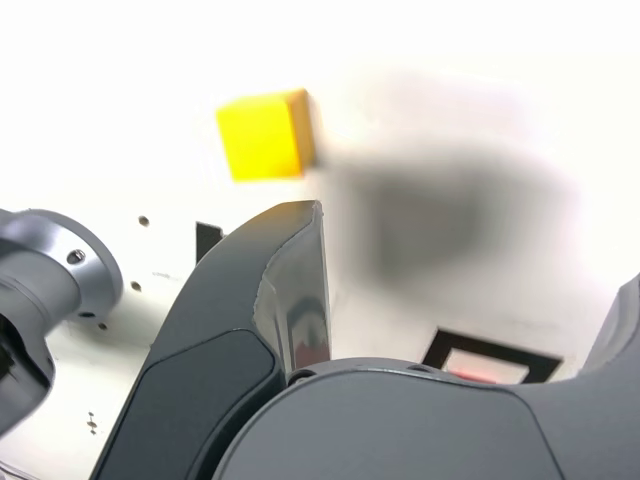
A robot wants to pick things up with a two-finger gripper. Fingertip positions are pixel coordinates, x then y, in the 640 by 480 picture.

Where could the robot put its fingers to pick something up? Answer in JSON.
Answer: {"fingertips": [[252, 191], [300, 51]]}

